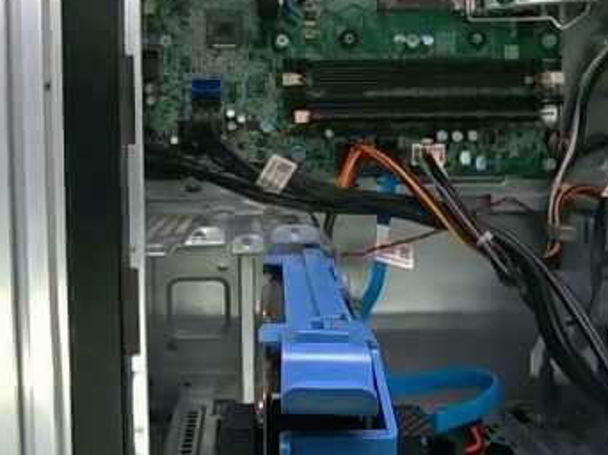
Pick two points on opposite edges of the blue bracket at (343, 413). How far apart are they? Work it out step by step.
Actual span ≈ 1.9 cm
Opposite edges: (290, 418), (392, 410)
Span in the image = sqrt((392 - 290)^2 + (418 - 410)^2) = 102 px
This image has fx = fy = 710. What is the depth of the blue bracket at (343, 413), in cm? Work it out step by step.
Depth = focal length * actual span / span in the image = 710 * 1.9 / 102 = 13.2 cm
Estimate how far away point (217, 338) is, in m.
0.423
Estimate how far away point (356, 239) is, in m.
0.382
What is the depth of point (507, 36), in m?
0.414
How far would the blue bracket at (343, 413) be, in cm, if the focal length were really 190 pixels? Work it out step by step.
Depth = focal length * actual span / span in the image = 190 * 1.9 / 102 = 3.5 cm
